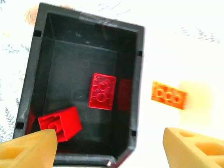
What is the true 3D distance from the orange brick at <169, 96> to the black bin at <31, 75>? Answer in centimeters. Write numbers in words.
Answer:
twenty centimetres
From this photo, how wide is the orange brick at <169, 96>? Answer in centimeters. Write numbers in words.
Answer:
three centimetres
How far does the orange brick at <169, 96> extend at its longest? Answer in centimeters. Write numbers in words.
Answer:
six centimetres
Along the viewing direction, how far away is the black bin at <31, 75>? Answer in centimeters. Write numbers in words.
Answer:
fifteen centimetres
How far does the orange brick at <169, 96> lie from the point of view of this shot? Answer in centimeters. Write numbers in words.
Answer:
twenty-five centimetres
